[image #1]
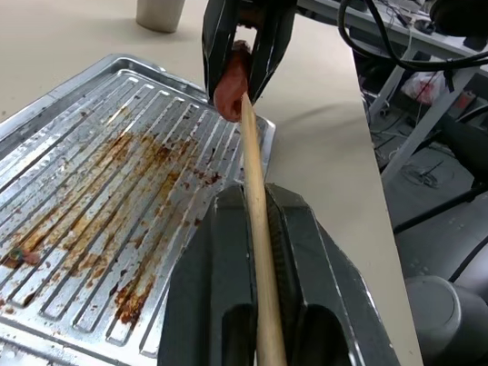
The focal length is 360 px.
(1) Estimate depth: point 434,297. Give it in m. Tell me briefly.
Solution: Around 0.368 m.
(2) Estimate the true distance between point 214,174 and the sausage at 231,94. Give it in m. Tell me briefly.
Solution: Just about 0.064 m.
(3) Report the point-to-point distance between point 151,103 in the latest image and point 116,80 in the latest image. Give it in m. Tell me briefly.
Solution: The distance is about 0.036 m.
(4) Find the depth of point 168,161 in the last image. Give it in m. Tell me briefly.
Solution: Roughly 0.219 m from the viewpoint.
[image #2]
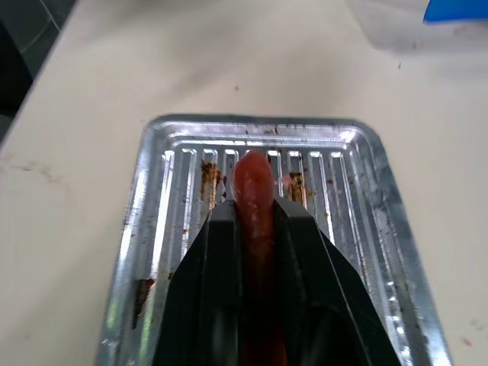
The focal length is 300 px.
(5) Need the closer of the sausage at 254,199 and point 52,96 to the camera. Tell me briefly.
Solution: The sausage at 254,199 is nearer the lens.
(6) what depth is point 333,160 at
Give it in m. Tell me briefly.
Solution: I'd estimate 0.183 m.
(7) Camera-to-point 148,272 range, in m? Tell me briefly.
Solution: Depth: 0.142 m.
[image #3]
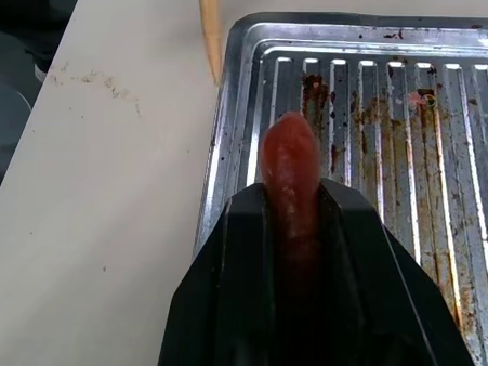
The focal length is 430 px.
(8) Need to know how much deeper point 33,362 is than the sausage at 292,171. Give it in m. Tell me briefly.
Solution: I'd say 0.065 m.
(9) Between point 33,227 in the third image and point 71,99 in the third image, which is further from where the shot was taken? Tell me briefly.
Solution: Looks like point 71,99 in the third image.
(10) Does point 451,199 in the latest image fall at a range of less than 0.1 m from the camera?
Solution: No
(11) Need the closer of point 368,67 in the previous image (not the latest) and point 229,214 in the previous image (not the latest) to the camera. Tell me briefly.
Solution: Pretty sure it's point 229,214 in the previous image (not the latest).
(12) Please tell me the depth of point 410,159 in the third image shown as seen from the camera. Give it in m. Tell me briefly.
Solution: Close to 0.171 m.
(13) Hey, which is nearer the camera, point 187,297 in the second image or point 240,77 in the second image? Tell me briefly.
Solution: Point 187,297 in the second image, by the look of it.
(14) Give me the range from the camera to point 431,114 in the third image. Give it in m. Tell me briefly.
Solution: The depth is 0.179 m.
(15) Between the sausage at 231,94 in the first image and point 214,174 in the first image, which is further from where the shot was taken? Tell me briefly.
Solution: point 214,174 in the first image
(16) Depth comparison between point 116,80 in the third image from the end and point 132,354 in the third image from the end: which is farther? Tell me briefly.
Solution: Point 116,80 in the third image from the end is more distant.
